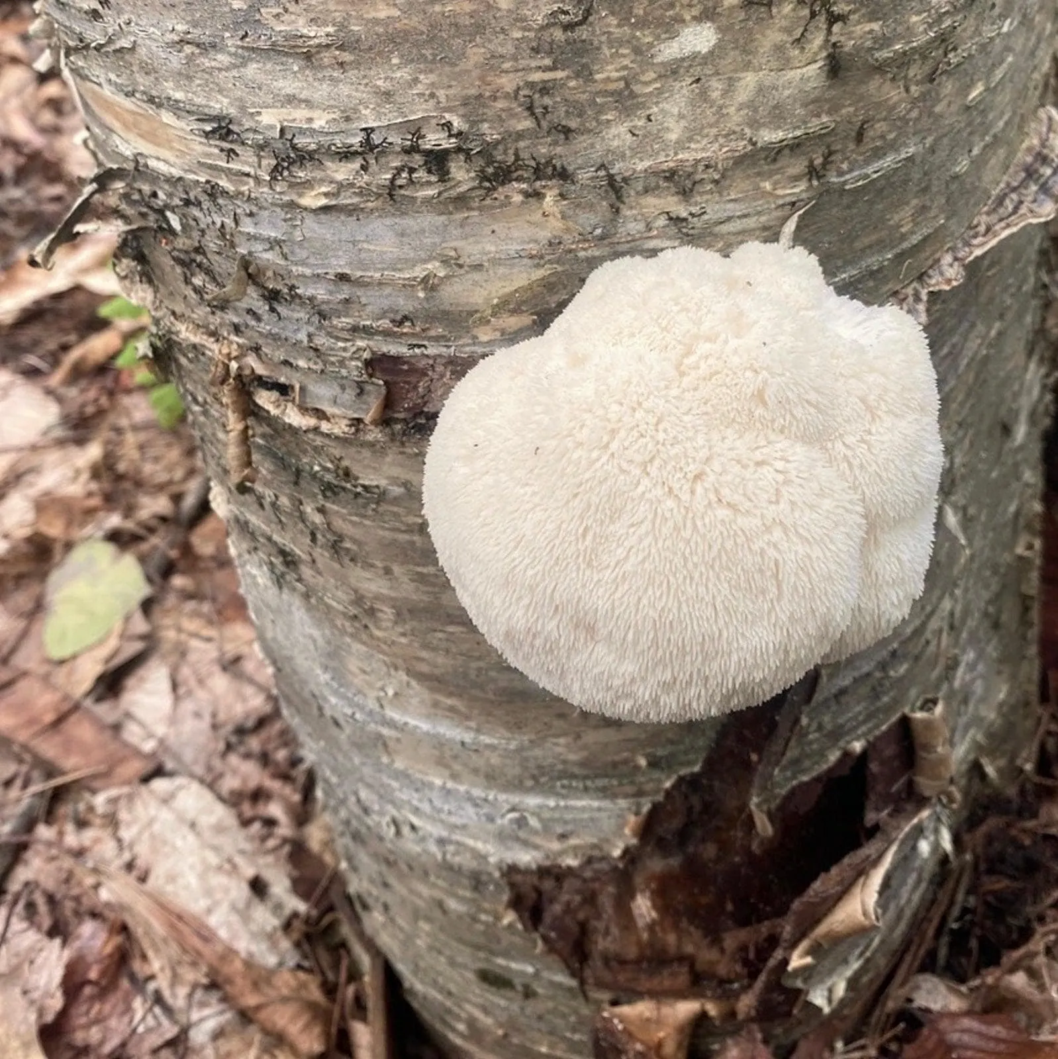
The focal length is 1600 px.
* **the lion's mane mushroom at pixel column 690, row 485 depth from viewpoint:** 47 centimeters.
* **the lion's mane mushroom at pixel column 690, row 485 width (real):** 15 centimeters.
